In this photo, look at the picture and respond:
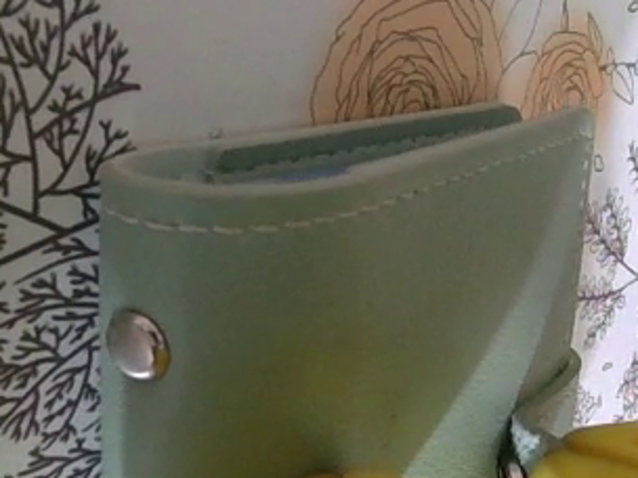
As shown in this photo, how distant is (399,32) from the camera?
0.105 m

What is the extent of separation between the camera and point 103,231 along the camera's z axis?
7.7 cm

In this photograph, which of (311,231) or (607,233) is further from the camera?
(607,233)

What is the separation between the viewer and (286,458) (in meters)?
0.084

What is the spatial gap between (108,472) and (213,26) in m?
0.048

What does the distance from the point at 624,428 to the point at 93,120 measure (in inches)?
3.08

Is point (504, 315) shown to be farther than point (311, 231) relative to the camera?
Yes

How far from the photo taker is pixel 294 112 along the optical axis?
9.6cm

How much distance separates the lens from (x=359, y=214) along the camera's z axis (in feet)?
0.259

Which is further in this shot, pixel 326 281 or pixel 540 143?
pixel 540 143

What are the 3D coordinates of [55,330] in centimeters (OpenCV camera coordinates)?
(-2.6, 0.9, 8.0)

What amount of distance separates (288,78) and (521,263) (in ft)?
0.127

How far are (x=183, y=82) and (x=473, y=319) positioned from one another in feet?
0.147

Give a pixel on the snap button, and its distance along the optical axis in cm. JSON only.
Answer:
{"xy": [139, 342], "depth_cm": 7.6}

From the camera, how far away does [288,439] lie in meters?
0.083

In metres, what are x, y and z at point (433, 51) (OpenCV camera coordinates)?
(0.016, -0.026, 0.111)

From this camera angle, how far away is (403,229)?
85 millimetres

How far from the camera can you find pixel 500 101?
126 mm
